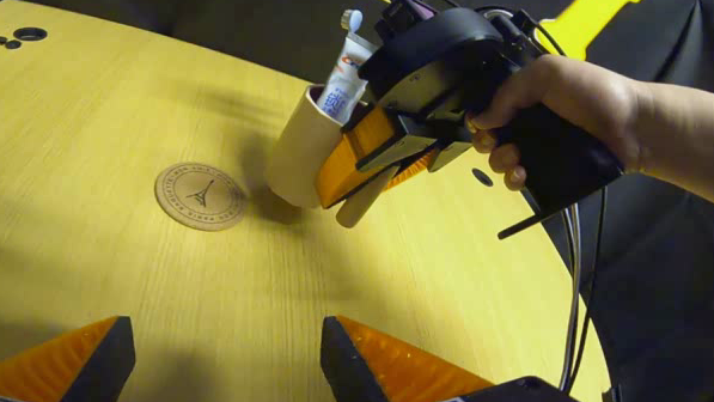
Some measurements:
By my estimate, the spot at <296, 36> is 547mm from the camera.
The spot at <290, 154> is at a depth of 325mm.
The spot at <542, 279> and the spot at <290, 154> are 444mm apart.
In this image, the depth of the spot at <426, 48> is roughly 203mm.
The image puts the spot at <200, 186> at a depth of 338mm.
